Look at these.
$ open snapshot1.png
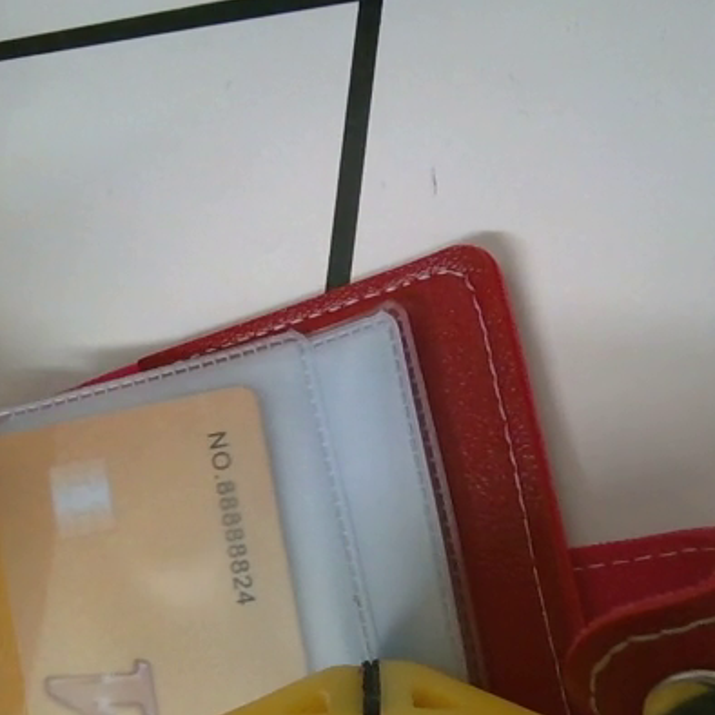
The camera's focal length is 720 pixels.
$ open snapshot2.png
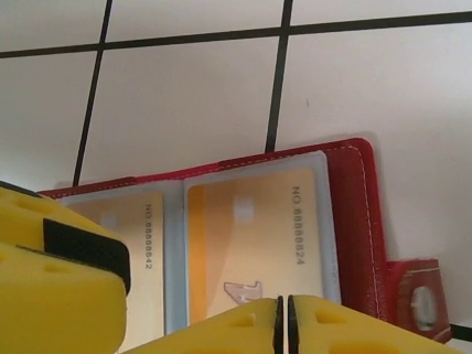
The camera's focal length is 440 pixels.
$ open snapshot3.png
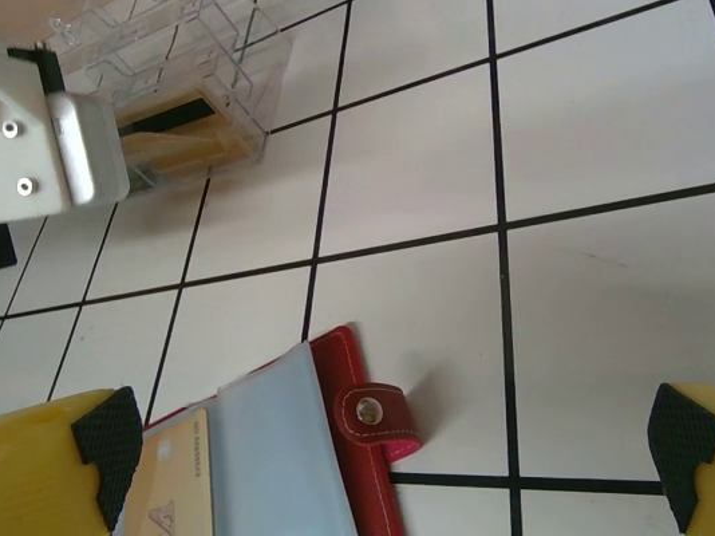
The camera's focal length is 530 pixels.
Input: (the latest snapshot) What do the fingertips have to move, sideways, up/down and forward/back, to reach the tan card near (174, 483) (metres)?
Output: left 0.097, then down 0.142, then forward 0.093
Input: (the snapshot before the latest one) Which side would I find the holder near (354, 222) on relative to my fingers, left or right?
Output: right
